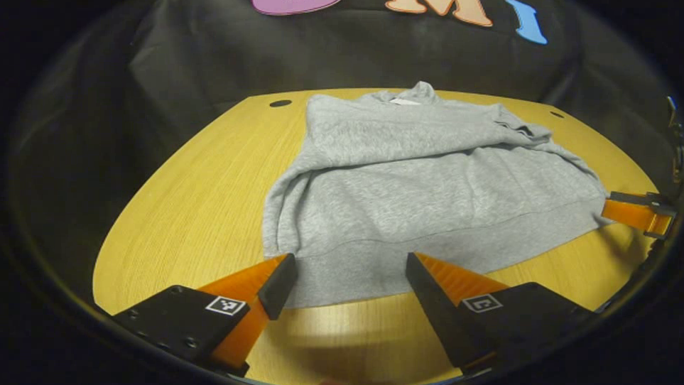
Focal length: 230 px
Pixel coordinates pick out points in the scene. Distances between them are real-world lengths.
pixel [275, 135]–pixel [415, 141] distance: 212 millimeters
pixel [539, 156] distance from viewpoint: 233 millimeters
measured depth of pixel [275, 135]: 336 millimeters
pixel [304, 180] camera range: 217 millimeters
